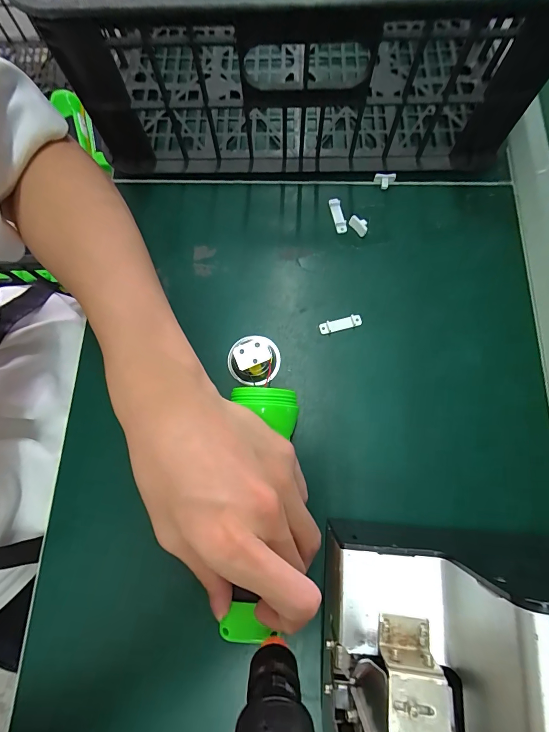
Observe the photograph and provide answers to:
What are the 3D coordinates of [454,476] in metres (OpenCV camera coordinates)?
(0.144, 0.088, 0.273)

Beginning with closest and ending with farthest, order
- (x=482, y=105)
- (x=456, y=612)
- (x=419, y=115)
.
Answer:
(x=456, y=612) < (x=482, y=105) < (x=419, y=115)

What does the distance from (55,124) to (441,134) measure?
1.138ft

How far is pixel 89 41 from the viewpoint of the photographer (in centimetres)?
24.1

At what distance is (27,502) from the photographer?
0.305m

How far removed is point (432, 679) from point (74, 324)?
0.408 metres

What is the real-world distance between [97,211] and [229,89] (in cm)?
23.6

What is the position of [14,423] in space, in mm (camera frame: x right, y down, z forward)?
(-233, 51, 307)

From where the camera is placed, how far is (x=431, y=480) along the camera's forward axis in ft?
0.895

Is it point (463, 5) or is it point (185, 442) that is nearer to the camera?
point (185, 442)

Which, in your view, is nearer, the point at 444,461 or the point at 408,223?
the point at 444,461

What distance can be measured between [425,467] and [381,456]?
0.118 feet

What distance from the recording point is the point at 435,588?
0.178 m

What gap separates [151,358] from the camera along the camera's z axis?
211 millimetres

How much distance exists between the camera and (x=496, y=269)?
31.3 centimetres

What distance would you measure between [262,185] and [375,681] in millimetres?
385

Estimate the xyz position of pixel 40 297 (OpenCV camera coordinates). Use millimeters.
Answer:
(-269, -79, 394)

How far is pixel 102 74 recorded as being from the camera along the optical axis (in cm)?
26.0

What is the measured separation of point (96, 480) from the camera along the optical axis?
26.7cm

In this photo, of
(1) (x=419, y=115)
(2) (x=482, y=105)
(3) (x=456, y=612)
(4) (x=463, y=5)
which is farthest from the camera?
(1) (x=419, y=115)

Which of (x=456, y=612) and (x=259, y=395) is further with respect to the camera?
(x=259, y=395)

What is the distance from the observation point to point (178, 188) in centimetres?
35.0

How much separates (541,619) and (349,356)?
20.4 cm
